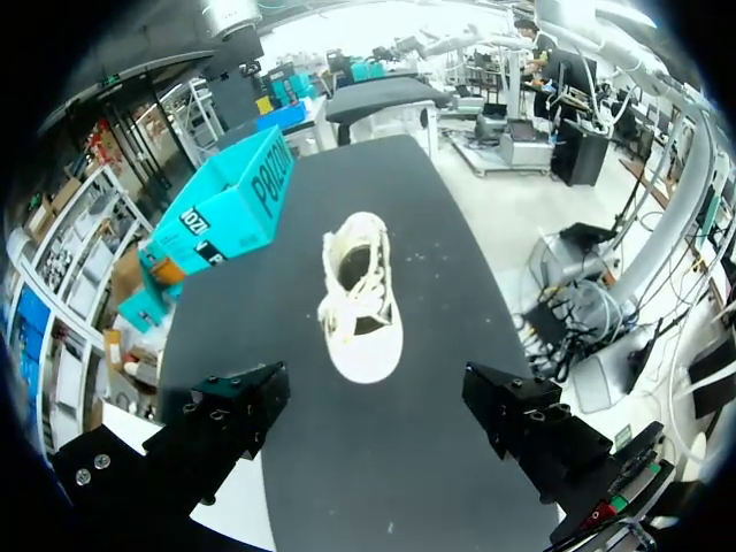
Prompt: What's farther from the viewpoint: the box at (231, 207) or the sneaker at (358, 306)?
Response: The box is deeper.

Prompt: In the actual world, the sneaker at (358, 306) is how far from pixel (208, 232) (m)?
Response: Roughly 0.386 m.

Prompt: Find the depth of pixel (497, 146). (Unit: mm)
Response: Close to 1709 mm.

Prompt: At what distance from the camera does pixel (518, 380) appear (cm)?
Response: Somewhere near 7.4 cm.

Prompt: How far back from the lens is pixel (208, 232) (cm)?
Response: 41.7 cm, roughly.

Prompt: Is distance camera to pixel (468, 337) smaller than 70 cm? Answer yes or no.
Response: yes

